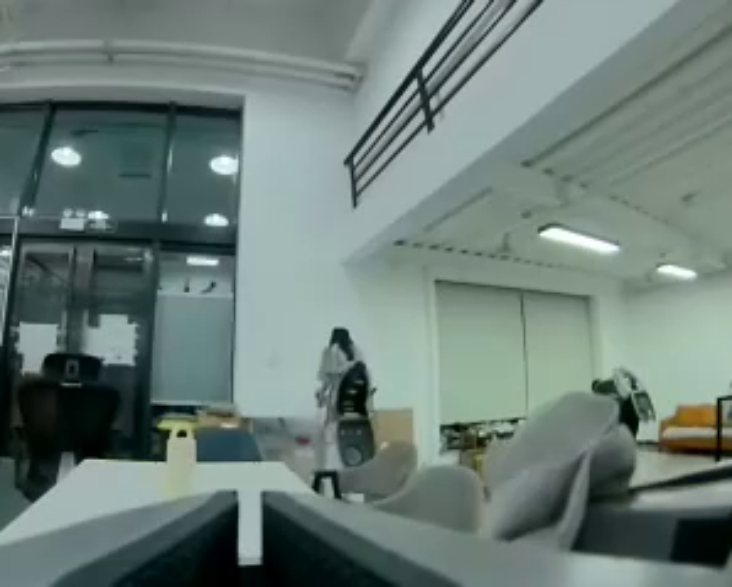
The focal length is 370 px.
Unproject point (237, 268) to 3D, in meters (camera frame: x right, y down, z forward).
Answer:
(-1.350, -0.274, 3.755)

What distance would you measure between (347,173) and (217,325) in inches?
97.35

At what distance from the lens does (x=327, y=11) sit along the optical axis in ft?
13.833

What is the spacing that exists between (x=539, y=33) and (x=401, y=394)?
3548 millimetres

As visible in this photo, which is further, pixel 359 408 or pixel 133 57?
pixel 133 57

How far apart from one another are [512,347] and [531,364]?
1.474ft

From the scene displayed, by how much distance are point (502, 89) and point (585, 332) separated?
5.105 meters

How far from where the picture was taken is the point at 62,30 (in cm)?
299.0

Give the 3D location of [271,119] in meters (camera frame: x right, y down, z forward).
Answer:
(-1.091, -2.226, 4.345)

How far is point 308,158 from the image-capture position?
443.0 cm

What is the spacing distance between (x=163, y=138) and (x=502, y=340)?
5211 millimetres

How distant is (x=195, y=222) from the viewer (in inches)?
153.29

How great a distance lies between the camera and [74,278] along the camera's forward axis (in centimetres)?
313.0

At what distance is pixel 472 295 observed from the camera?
16.909 ft

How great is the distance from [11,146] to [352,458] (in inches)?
206.42

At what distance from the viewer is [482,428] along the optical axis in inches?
179.71

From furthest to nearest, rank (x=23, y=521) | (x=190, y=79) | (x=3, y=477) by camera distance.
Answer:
(x=190, y=79), (x=3, y=477), (x=23, y=521)

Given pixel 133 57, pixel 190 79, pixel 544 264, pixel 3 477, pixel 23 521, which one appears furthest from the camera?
pixel 544 264

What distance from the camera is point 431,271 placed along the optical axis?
4.826m

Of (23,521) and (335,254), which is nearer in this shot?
(23,521)

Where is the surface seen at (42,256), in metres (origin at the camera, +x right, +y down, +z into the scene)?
(-3.438, -0.462, 2.999)

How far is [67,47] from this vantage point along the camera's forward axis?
113.00 inches

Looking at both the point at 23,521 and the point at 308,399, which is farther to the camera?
the point at 308,399
